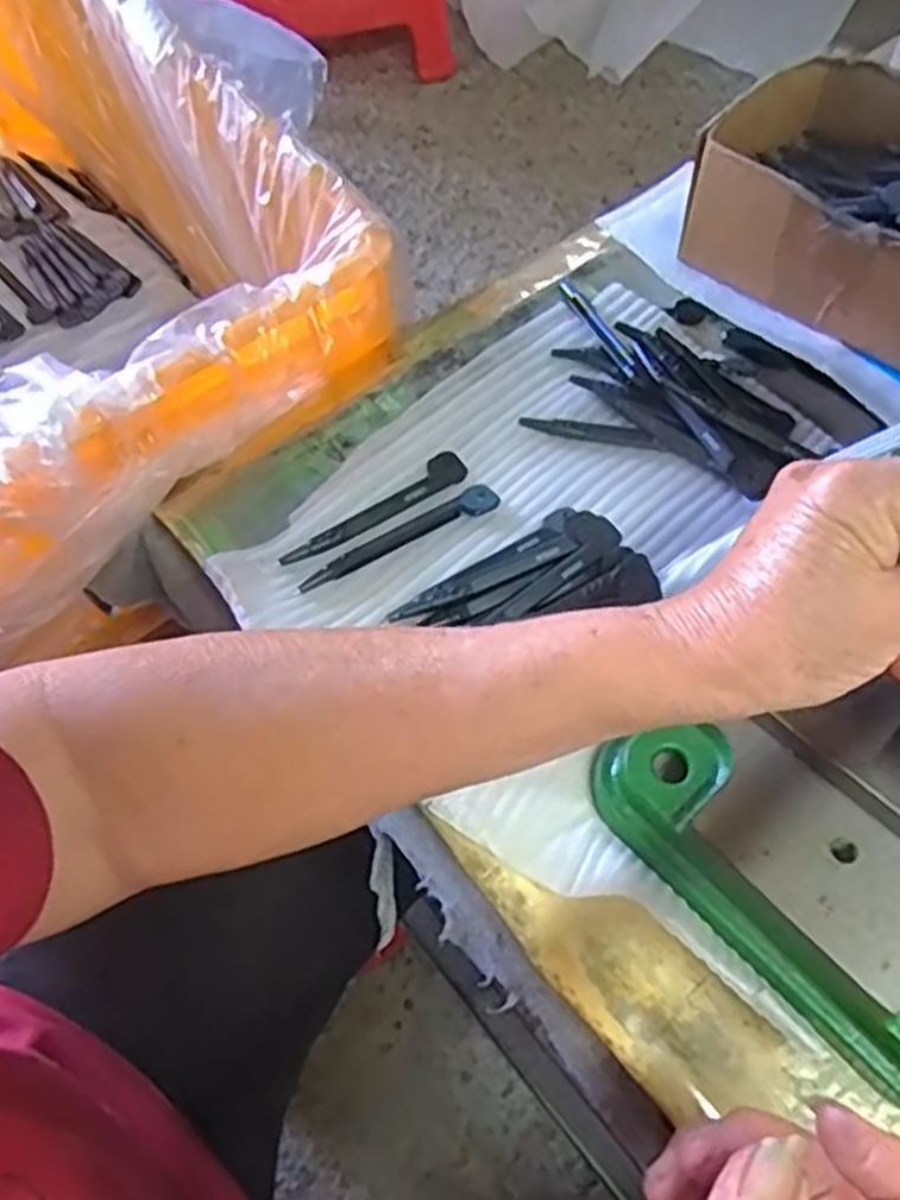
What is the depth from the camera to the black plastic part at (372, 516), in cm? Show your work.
Edges: (278, 559), (463, 462)
Actual size across the line of sight ≈ 9.5 cm
Size in pixels = √((463 - 278)² + (559 - 462)²) = 209 px
Focal length ≈ 930 px
Depth = focal length × actual size / size in pixels = 930 × 9.5 / 209 = 42.3 cm
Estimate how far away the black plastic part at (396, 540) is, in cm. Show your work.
Edges: (299, 591), (496, 493)
Actual size across the line of sight ≈ 9.8 cm
Size in pixels = √((496 - 299)² + (591 - 493)²) = 220 px
Depth = focal length × actual size / size in pixels = 930 × 9.8 / 220 = 41.4 cm
